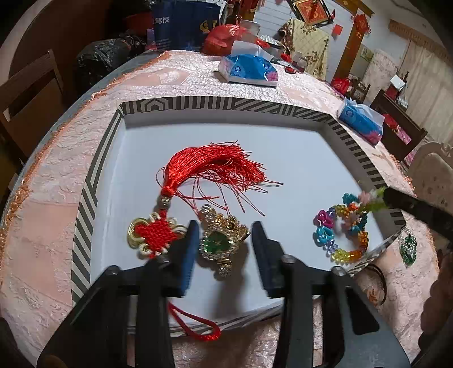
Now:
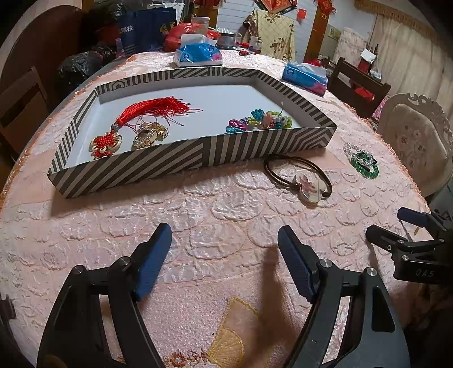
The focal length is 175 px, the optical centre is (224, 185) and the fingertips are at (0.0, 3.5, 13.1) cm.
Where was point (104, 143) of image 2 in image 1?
[158, 243]
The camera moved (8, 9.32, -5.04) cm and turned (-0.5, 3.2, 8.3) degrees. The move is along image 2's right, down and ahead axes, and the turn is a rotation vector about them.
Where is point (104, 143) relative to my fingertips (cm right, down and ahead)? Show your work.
Same point in image 1: (158, 243)
Lens distortion: too large to triangulate
Depth ≈ 16.1 cm
Right of the camera ≈ -13.7 cm
Down from the camera ≈ -4.8 cm
From the fingertips = (right, down, depth) - fingertips = (-13.7, -4.8, 16.1) - (0.0, 3.5, 13.1) = (-13.7, -8.3, 3.0) cm
Would the fingertips close on that exact spot? no
